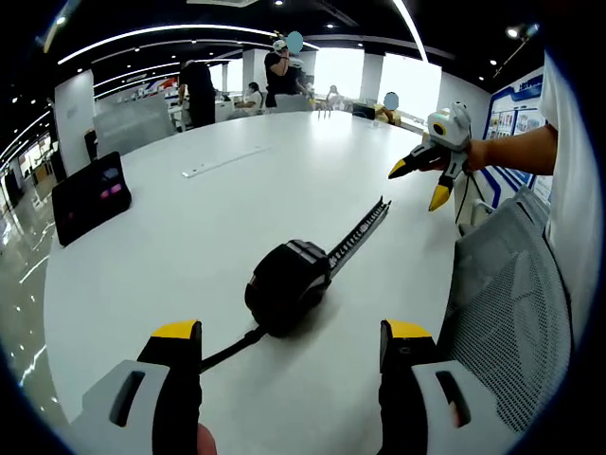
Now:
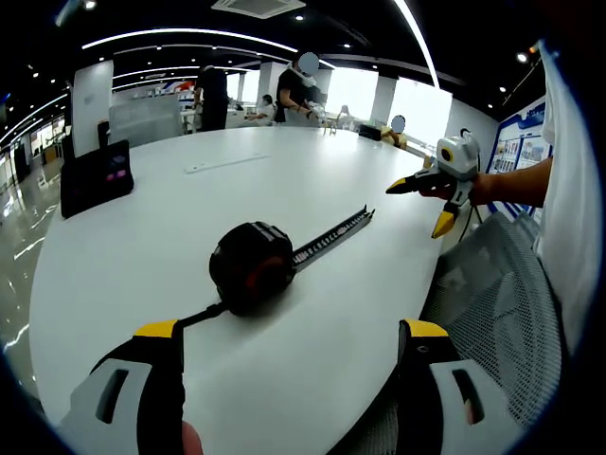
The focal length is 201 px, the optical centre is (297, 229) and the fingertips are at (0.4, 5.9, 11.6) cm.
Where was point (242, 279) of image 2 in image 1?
[283, 303]
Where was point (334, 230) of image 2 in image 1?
[357, 229]
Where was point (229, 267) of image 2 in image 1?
[269, 295]
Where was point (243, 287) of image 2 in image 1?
[284, 311]
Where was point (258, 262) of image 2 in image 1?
[300, 286]
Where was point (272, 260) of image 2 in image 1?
[315, 282]
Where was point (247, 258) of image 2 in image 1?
[288, 283]
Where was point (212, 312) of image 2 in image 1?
[251, 339]
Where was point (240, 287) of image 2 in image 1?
[281, 312]
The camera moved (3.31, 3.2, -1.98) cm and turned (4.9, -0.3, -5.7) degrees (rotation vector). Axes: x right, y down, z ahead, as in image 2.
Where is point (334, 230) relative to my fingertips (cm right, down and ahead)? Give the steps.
Same point in image 1: (357, 229)
Lens distortion: small
Corrected for the turn = (357, 229) rotated by (-4.9, 0.3, 5.7) degrees = (357, 252)
Parallax in x = 357 − 334 = 23 px
Pixels from centre = 357 − 297 = 60 px
Depth = (focal length × move right − pixels from centre × move ahead) ÷ parallax = (201 × 3.31 − 60 × (-1.98)) ÷ 23 = (665.31 − (-118.8)) ÷ 23 = 784.11 ÷ 23 = 34.1 cm
Right of the camera = (x − centre x) × depth ÷ focal length = (334 − 297) × 34.1 ÷ 201 = 6.3 cm
Down from the camera = (y − centre y) × depth ÷ focal length = (230 − 229) × 34.1 ÷ 201 = 0.2 cm
Offset = (right, down, depth) − fingertips = (6.3, 0.2, 34.1) − (0.4, 5.9, 11.6) = (5.9, -5.7, 22.5) cm
Between the fingers? no
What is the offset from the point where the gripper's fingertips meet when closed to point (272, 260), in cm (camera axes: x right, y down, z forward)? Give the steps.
Same point in image 1: (315, 282)
Lens distortion: small
Corrected for the turn = (315, 282) rotated by (-4.9, 0.3, 5.7) degrees = (310, 302)
Parallax in y = 302 − 260 = 42 px
Pixels from centre = 302 − 229 = 73 px
Depth = (focal length × move down − pixels from centre × move ahead) ÷ parallax = (201 × 3.2 − 73 × (-1.98)) ÷ 42 = (643.2 − (-144.54)) ÷ 42 = 787.74 ÷ 42 = 18.8 cm
Right of the camera = (x − centre x) × depth ÷ focal length = (272 − 297) × 18.8 ÷ 201 = -2.3 cm
Down from the camera = (y − centre y) × depth ÷ focal length = (260 − 229) × 18.8 ÷ 201 = 2.9 cm
Offset = (right, down, depth) − fingertips = (-2.3, 2.9, 18.8) − (0.4, 5.9, 11.6) = (-2.7, -3.0, 7.2) cm
Between the fingers? no
